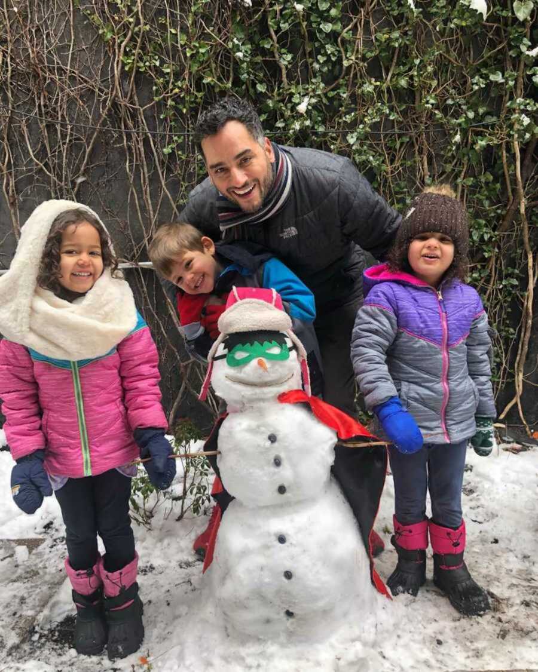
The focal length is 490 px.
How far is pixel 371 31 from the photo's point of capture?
293 centimetres

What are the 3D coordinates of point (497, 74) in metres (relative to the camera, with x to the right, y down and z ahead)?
(1.35, -1.55, 2.90)

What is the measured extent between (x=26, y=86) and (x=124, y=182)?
835mm

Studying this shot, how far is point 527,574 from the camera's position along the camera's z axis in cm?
212

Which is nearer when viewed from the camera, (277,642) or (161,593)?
(277,642)

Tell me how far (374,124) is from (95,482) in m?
2.59

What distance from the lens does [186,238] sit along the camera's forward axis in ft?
6.22

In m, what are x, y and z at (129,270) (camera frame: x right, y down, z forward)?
(-0.95, -0.45, 3.36)

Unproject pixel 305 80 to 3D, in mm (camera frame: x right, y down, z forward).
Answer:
(221, -1559, 3000)

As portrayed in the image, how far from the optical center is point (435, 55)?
2883mm

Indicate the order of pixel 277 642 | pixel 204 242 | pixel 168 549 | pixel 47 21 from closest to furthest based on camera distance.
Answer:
pixel 277 642, pixel 204 242, pixel 168 549, pixel 47 21

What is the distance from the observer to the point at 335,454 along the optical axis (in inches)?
66.1

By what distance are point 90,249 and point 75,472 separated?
0.76 meters

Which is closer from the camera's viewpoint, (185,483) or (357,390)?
(185,483)

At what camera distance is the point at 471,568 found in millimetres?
2148

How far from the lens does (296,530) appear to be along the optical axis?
1.58m

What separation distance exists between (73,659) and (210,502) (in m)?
1.08

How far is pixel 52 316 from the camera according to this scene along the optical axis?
156cm

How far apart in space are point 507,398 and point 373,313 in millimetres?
2090

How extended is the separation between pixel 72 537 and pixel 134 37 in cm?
285

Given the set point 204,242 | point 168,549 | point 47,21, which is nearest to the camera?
point 204,242

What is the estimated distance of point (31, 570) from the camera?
7.46 ft
